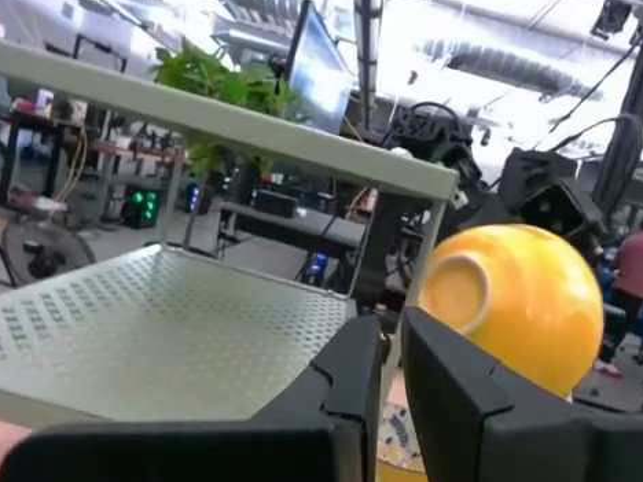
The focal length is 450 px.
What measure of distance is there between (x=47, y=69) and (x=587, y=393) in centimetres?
402.8

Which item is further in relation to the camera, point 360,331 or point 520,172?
point 520,172

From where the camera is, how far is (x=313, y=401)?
0.203ft

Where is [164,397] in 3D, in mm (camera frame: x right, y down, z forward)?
(-74, 74, 213)

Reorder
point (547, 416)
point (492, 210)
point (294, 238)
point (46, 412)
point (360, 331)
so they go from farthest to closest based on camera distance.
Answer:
point (294, 238)
point (492, 210)
point (46, 412)
point (360, 331)
point (547, 416)

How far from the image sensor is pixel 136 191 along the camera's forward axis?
3832mm

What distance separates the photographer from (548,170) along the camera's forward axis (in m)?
0.392

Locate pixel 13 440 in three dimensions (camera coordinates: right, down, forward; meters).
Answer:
(-0.252, 0.163, 0.372)

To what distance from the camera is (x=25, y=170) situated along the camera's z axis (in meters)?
3.494

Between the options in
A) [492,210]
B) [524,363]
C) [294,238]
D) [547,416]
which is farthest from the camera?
[294,238]

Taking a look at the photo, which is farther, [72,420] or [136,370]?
[136,370]

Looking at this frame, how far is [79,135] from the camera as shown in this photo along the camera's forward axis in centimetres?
346.6

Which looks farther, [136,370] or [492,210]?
[492,210]

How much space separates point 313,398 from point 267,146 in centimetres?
12.6

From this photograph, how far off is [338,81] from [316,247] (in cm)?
61.5

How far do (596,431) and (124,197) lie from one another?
4150 millimetres

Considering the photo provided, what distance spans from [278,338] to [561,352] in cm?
18.4

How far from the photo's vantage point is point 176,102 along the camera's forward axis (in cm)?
17.3

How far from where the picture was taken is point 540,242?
254mm

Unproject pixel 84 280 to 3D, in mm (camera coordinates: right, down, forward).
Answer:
(-171, 29, 328)

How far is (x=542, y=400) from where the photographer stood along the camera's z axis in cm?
5.9

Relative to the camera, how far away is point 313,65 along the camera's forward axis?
3.999ft

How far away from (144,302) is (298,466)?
1.029ft
